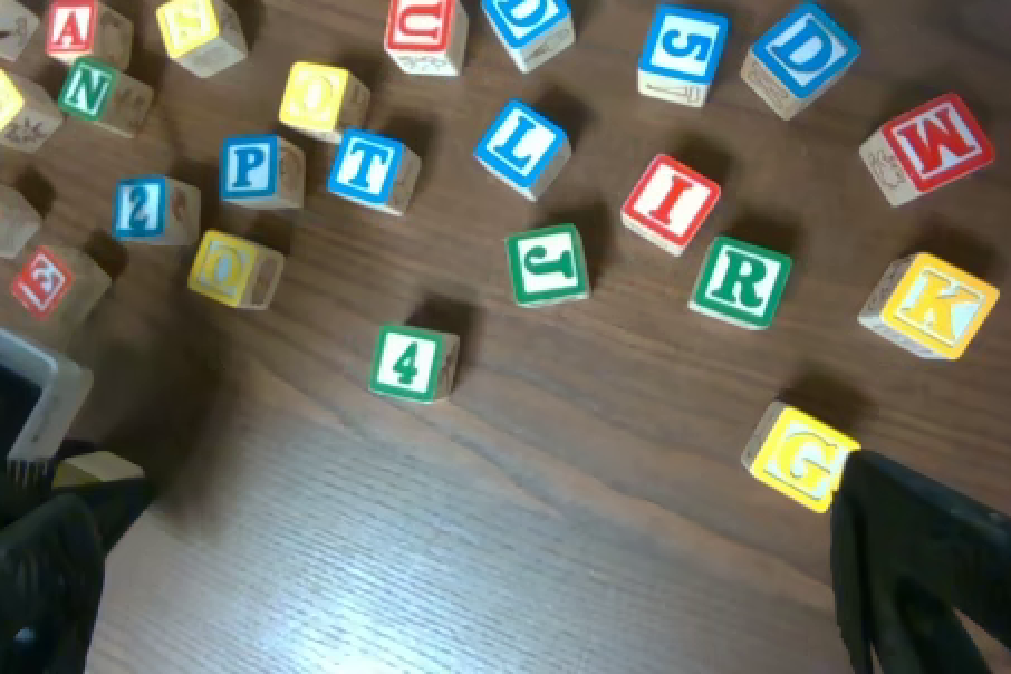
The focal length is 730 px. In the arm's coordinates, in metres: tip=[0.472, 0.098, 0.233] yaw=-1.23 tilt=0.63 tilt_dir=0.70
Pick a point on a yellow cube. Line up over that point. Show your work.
Yellow cube: pixel (315, 99)
Where the gripper would land: (575, 428)
Gap right in the picture ≈ -0.115 m
Gap up in the picture ≈ 0.151 m
Picture right, in the arm's axes = (cos(yaw), sin(yaw)) = (cos(-1.23), sin(-1.23)) = (0.334, -0.942)
Picture up, in the arm's axes = (-sin(yaw), cos(yaw)) = (0.942, 0.334)
Move = gap right × picture right + gap up × picture up = -0.115 × (0.334, -0.942) + 0.151 × (0.942, 0.334) = (0.104, 0.159) m
Target = tip + move = (0.472, 0.098) + (0.104, 0.159) = (0.576, 0.257) m
Length of the move = √(0.104² + 0.159²) = 0.190 m
Already lined up (within 0.02 m)? 0.190 ≥ 0.02, so no
